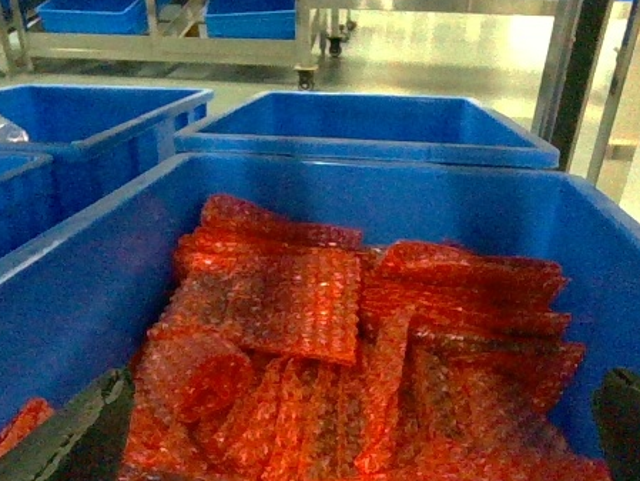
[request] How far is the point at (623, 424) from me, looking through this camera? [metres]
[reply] Roughly 0.093 m from the viewpoint.
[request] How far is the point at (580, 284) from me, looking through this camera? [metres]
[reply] Roughly 0.398 m from the viewpoint.
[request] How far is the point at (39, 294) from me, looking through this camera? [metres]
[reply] Roughly 0.291 m from the viewpoint.
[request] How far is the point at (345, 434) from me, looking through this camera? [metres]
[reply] Roughly 0.296 m from the viewpoint.
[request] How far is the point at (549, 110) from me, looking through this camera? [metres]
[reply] Roughly 0.759 m from the viewpoint.
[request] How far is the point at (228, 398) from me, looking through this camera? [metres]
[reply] Roughly 0.312 m from the viewpoint.
